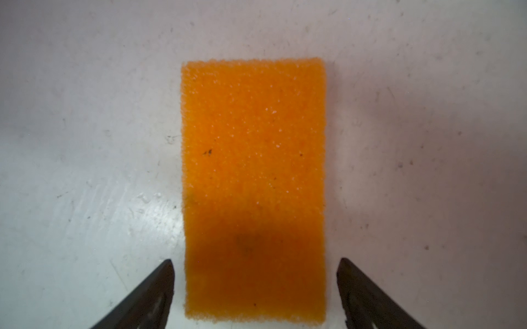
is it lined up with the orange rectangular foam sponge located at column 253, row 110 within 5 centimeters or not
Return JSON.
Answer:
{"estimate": false}
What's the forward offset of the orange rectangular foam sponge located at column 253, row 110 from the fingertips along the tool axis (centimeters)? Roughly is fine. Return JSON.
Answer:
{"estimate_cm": 4}
